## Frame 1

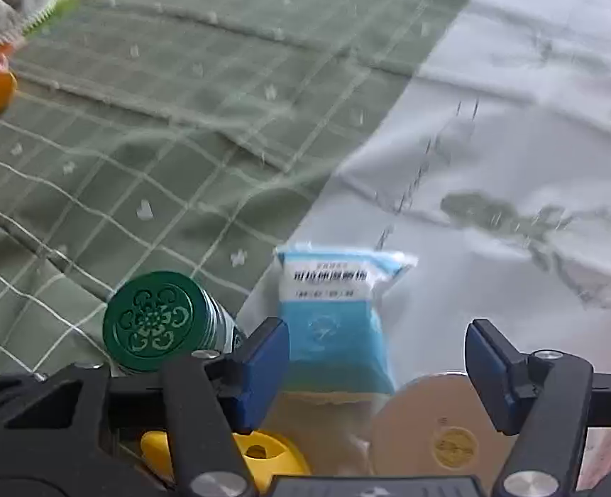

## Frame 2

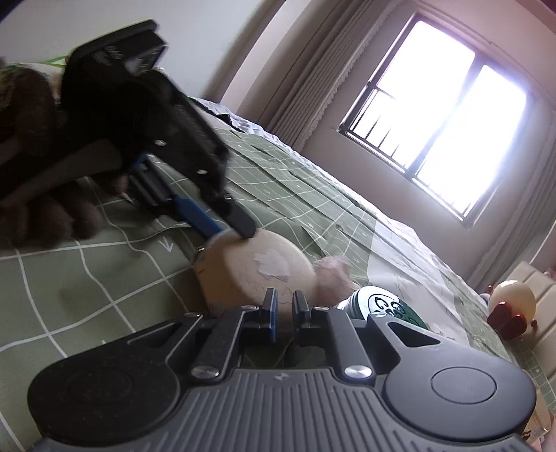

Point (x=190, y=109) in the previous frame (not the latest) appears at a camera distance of 508 mm.
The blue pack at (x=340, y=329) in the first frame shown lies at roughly 310 mm from the camera.
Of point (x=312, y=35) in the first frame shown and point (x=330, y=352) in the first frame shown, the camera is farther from point (x=312, y=35) in the first frame shown.
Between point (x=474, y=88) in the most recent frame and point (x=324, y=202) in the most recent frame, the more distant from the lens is point (x=474, y=88) in the most recent frame.
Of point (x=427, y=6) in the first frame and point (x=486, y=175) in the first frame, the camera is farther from point (x=427, y=6) in the first frame.
